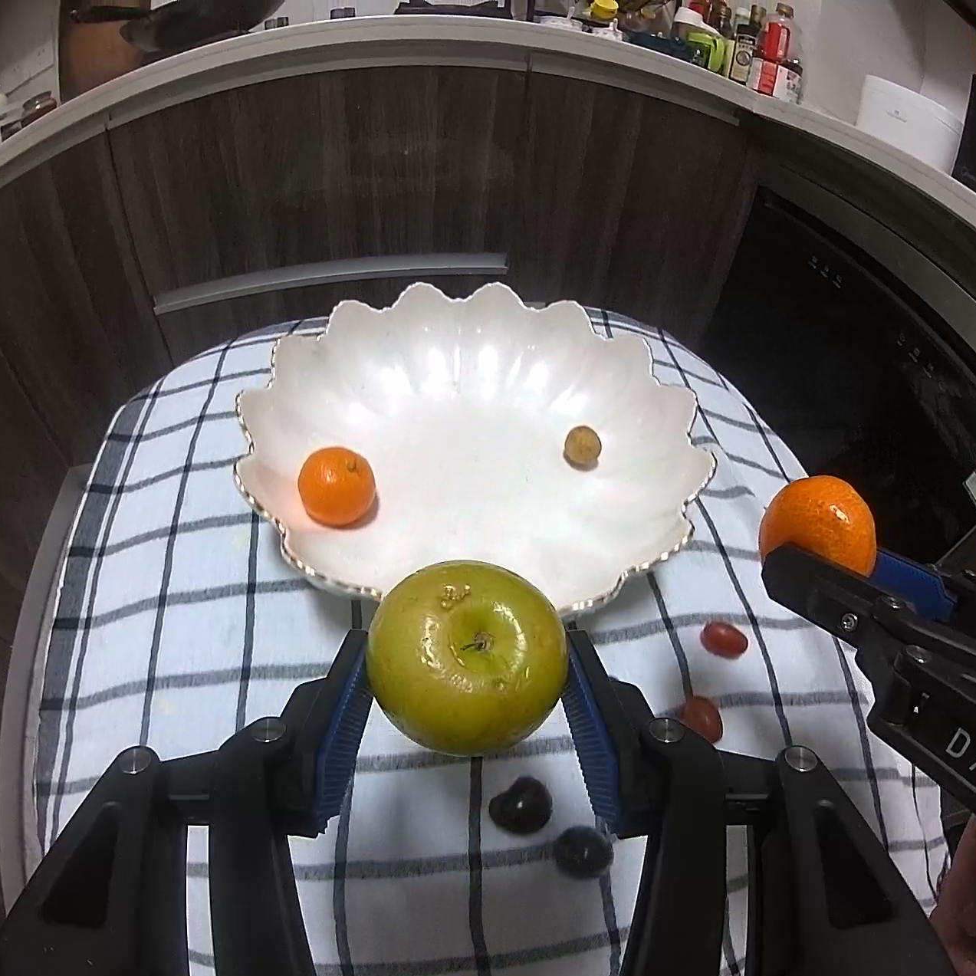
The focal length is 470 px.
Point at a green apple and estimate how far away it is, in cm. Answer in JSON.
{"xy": [464, 655], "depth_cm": 9.3}
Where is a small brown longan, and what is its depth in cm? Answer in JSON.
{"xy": [584, 448], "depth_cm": 30.3}
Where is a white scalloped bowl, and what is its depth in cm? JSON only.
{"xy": [461, 399], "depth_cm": 35.5}
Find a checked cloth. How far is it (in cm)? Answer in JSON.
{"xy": [184, 631], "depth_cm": 23.3}
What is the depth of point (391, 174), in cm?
52.1
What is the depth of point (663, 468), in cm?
27.8
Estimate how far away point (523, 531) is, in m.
0.28
